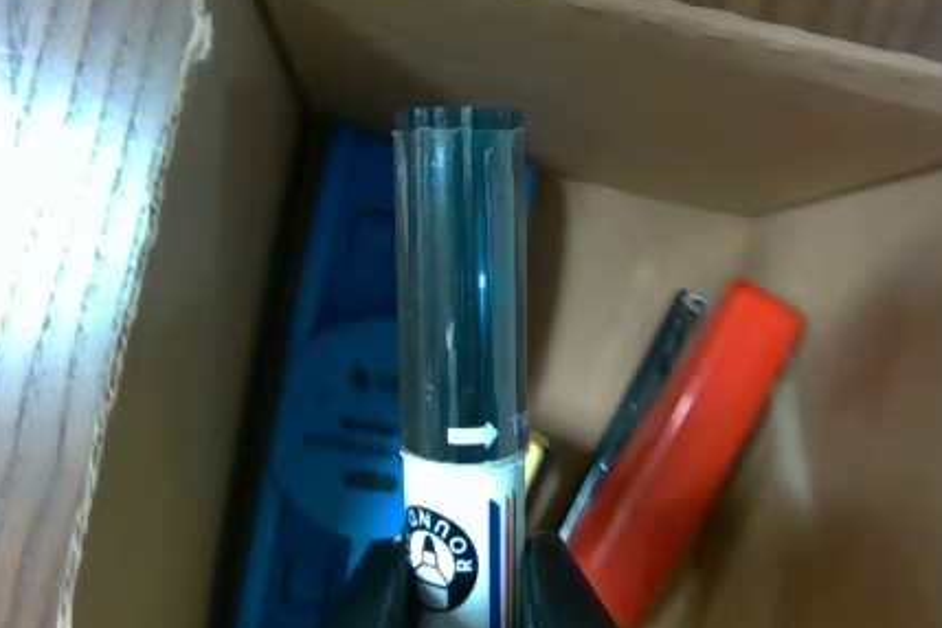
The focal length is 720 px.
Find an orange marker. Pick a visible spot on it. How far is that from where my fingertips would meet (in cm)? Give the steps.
Where the fingertips would meet: pixel (470, 590), depth: about 9.5 cm
Orange marker: pixel (670, 471), depth: about 17.2 cm
Ahead = object depth - fingertip depth = 17.2 - 9.5 = 7.7 cm
Right of the fingertips: about 4.8 cm
Down from the fingertips: about 0.0 cm
Distance = sqrt(ahead^2 + right^2 + down^2) = sqrt(7.7^2 + 4.8^2 + 0.0^2) = 9.1 cm
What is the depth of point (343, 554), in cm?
17.1
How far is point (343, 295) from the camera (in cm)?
17.2
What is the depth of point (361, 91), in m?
0.153
